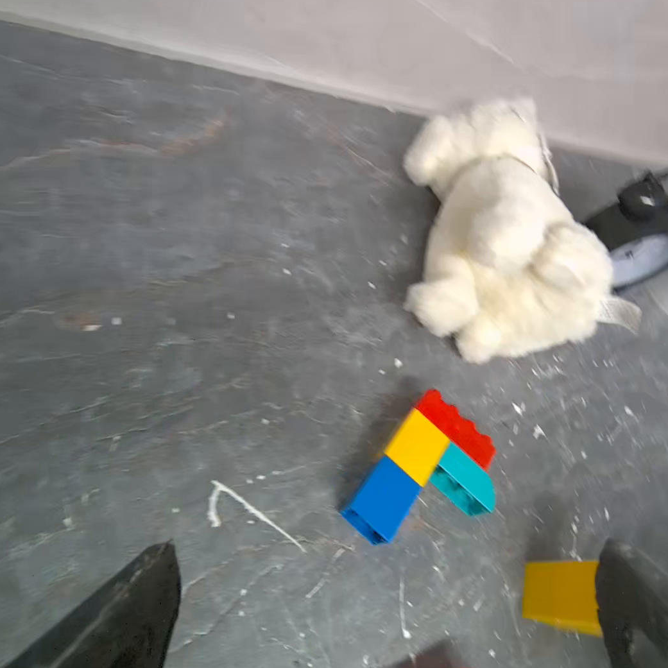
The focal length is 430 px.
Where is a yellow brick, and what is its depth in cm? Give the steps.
Location: (416, 448)
Edge pixels: (403, 470), (433, 425)
Apparent size = √((433 - 403)² + (470 - 425)²) = 54 px
Real size ≈ 3.6 cm
Distance = focal length × real size / apparent size = 430 × 3.6 / 54 = 28.7 cm
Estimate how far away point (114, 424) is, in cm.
26.6
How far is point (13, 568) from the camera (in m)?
0.223
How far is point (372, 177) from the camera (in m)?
0.434
